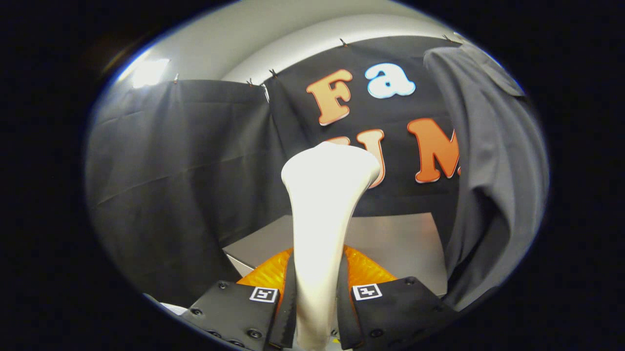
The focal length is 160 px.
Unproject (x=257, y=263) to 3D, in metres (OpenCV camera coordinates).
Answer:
(-0.141, 0.222, 0.310)

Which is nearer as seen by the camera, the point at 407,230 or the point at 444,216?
the point at 407,230

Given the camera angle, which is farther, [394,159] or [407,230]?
[394,159]

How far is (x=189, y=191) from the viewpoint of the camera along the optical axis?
1.771 ft

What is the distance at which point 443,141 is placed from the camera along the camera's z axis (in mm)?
559

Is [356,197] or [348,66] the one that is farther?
[348,66]

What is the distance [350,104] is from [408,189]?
587 mm

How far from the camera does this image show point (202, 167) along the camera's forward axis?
0.608 meters

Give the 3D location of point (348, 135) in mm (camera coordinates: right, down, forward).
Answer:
(168, -278, 795)

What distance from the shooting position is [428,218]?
0.355 m

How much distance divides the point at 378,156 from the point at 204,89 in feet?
3.559

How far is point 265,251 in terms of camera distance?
366mm

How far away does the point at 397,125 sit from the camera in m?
0.656

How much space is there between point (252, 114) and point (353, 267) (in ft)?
3.453

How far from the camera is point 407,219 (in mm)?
387

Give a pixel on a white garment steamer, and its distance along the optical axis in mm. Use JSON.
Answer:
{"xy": [322, 214], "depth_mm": 118}

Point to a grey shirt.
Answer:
(488, 165)

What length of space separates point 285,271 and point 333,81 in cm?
96.1

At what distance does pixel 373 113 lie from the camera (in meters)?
0.696

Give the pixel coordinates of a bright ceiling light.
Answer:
[149,72]
